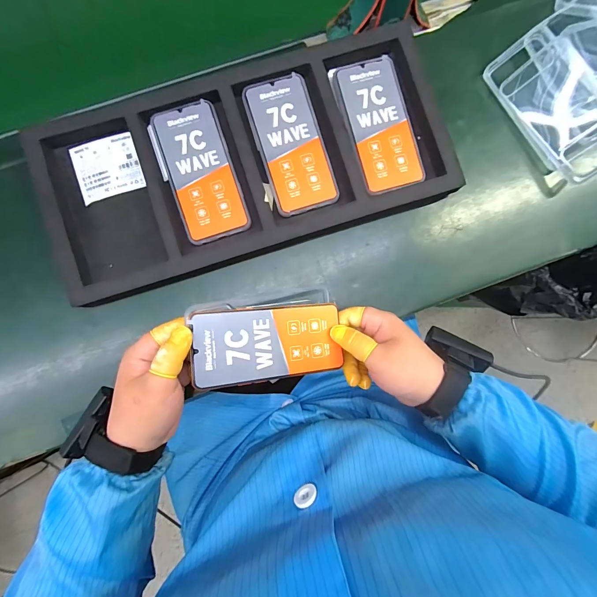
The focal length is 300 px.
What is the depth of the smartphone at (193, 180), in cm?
37.1
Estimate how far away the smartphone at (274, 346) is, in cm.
32.1
